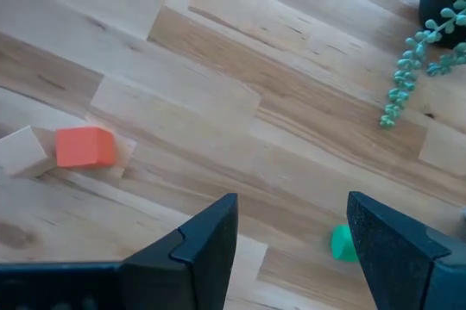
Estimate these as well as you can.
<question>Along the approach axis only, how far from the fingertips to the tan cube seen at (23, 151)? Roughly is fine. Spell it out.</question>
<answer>one hundred one millimetres</answer>
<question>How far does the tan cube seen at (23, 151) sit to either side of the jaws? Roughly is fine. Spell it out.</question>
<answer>left one hundred ninety-seven millimetres</answer>
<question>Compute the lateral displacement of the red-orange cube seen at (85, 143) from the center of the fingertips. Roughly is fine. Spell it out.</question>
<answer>left one hundred fifty-four millimetres</answer>
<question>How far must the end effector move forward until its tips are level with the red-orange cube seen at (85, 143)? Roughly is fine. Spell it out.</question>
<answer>one hundred eight millimetres</answer>
